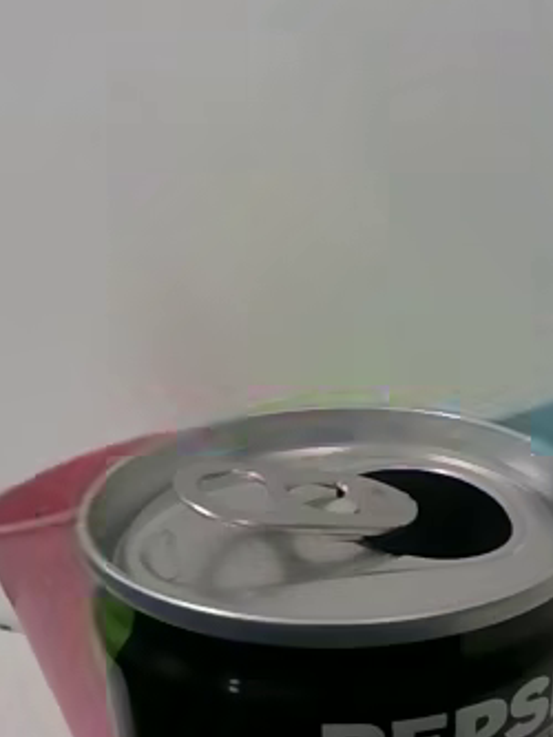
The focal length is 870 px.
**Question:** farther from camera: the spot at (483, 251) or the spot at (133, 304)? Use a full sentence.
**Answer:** Between the spot at (483, 251) and the spot at (133, 304), the greater distance from the camera belongs to the spot at (133, 304).

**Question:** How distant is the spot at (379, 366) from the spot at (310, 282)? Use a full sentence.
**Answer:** The direct distance between the spot at (310, 282) and the spot at (379, 366) works out to 7 cm.

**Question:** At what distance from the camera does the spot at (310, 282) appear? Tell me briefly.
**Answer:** The depth at the spot at (310, 282) is 53 cm.

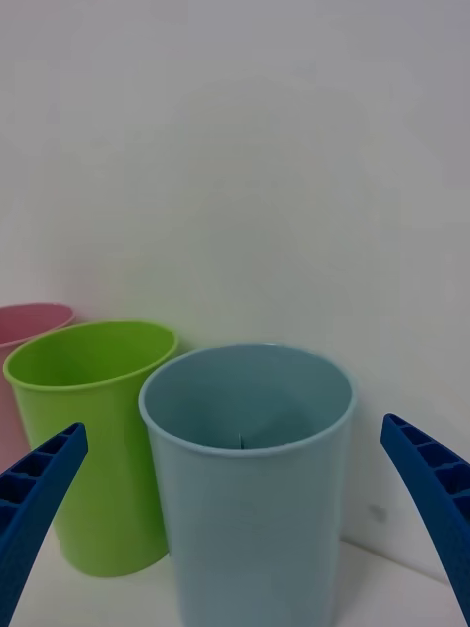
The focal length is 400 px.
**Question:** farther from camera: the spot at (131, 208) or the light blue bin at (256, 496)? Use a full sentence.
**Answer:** Between the spot at (131, 208) and the light blue bin at (256, 496), the greater distance from the camera belongs to the spot at (131, 208).

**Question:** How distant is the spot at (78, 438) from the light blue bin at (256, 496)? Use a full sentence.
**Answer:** The direct distance between the light blue bin at (256, 496) and the spot at (78, 438) works out to 15 cm.

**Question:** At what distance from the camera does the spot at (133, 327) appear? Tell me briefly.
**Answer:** The depth at the spot at (133, 327) is 46 cm.

